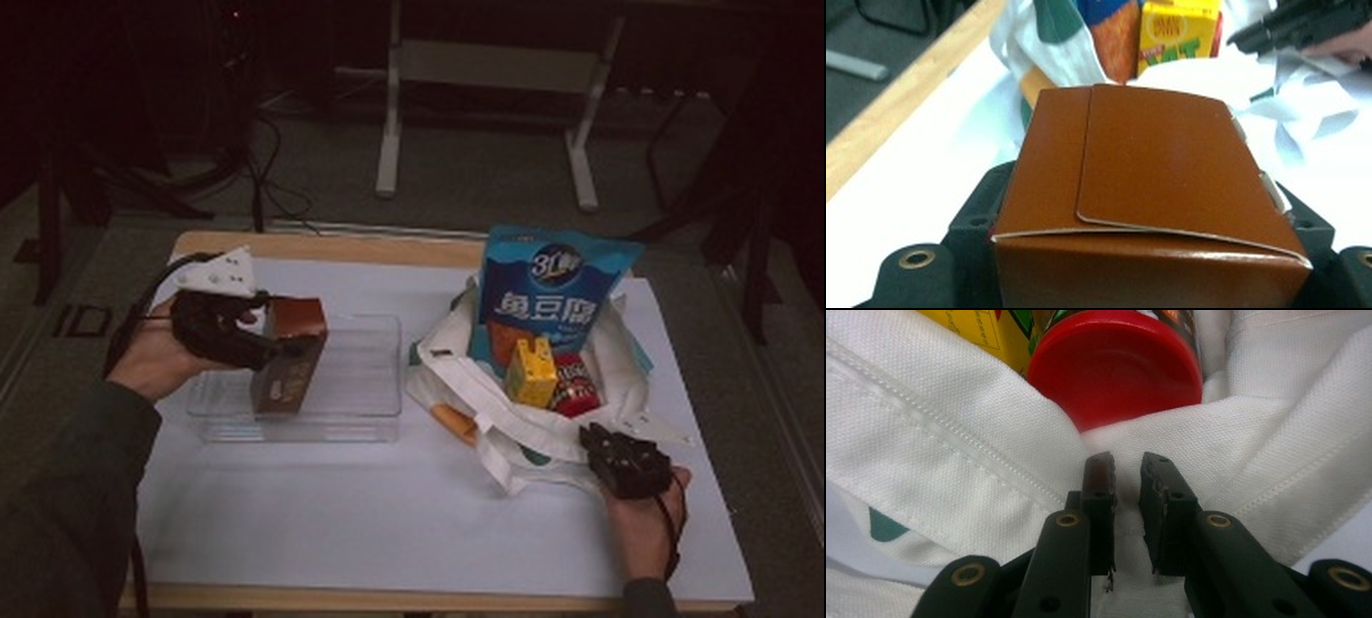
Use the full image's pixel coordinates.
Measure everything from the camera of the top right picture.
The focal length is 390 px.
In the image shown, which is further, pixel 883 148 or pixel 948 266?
pixel 883 148

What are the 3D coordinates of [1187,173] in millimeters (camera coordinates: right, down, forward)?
(19, 4, 83)

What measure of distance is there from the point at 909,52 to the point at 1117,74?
59.12 inches

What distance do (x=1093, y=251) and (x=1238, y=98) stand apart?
27.8 centimetres

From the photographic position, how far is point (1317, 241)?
7.7 centimetres

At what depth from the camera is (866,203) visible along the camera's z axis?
1.123 feet

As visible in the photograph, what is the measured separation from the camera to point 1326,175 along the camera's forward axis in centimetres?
35.0

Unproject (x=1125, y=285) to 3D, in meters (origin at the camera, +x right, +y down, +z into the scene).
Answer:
(0.005, 0.024, 0.070)

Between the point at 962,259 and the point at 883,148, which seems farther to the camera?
the point at 883,148

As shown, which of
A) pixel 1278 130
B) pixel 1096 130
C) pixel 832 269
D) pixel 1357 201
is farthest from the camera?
pixel 1278 130

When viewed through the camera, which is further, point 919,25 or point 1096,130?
point 919,25

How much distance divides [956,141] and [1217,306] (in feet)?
1.190

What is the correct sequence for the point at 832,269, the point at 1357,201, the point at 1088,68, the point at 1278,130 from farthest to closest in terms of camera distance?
the point at 1278,130
the point at 1357,201
the point at 832,269
the point at 1088,68

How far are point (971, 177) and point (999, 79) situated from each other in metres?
0.147

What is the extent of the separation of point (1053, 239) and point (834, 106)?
1.647 metres

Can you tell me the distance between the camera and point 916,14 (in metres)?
1.780

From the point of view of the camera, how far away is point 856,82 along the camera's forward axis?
148.1 cm

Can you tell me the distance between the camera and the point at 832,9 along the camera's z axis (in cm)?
186.0

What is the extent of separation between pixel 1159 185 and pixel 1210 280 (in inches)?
0.81

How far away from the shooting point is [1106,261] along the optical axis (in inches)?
2.62

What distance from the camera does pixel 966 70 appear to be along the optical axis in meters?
0.471

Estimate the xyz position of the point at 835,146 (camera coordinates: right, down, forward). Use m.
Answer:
(-0.290, -0.008, 0.417)

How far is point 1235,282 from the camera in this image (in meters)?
0.069
